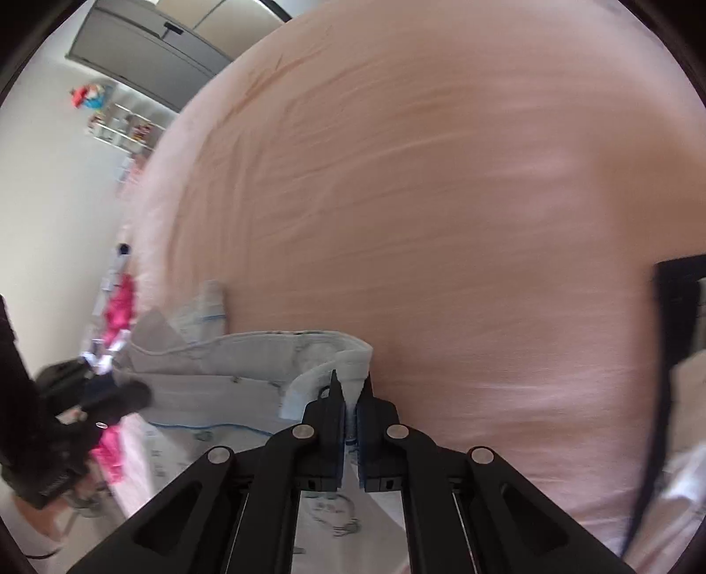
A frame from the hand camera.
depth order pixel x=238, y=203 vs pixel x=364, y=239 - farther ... pixel x=238, y=203
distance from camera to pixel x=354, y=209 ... 17 centimeters
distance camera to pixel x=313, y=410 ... 9 centimeters
